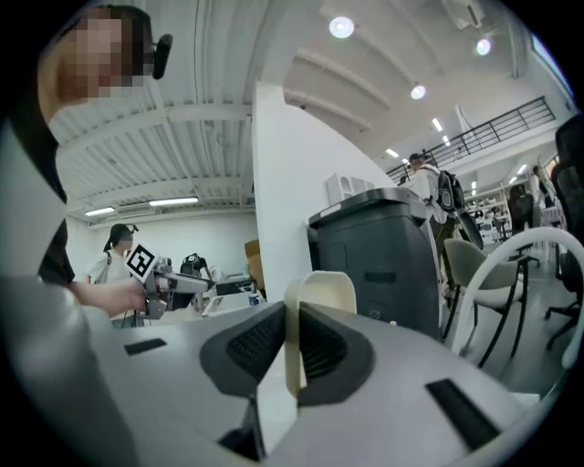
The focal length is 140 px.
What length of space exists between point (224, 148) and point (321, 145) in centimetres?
165.8

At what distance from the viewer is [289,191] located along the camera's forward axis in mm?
768

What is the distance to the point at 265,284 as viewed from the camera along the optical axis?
796mm

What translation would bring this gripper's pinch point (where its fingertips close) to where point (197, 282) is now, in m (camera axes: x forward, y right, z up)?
(0.131, -0.190, -0.045)

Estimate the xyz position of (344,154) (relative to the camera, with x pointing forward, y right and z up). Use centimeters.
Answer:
(240.3, 99.6, 157.6)

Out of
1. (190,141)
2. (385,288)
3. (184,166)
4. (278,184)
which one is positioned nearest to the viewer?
(385,288)

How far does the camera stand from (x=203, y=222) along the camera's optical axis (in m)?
3.469

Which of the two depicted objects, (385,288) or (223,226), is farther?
(223,226)

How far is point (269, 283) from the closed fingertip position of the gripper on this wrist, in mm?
649

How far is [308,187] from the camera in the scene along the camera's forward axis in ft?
6.232

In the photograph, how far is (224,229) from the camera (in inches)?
144.54

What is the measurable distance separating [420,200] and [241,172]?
2804 millimetres

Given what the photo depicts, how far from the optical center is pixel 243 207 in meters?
3.865

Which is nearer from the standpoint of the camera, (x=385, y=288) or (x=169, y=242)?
(x=385, y=288)

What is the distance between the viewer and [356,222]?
53.5 centimetres

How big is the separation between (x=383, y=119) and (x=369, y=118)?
645 mm

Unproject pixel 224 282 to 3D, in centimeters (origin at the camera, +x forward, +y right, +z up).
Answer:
(157.7, -88.6, -61.0)

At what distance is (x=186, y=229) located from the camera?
326.4cm

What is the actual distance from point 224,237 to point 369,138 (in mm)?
7258

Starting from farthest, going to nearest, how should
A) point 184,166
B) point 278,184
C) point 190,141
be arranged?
point 184,166 > point 190,141 > point 278,184

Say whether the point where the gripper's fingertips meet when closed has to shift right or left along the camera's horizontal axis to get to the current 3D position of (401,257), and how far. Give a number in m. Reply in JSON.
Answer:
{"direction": "right", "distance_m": 0.382}

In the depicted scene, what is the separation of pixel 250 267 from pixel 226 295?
0.632m

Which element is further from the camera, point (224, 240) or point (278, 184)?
point (224, 240)

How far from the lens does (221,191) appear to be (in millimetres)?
3076

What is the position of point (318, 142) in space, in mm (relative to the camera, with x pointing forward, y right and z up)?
(2169, 427, 1636)

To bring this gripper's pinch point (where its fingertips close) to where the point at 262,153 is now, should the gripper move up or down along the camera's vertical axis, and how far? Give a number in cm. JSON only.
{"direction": "up", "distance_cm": 53.2}

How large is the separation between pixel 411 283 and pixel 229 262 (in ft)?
12.972
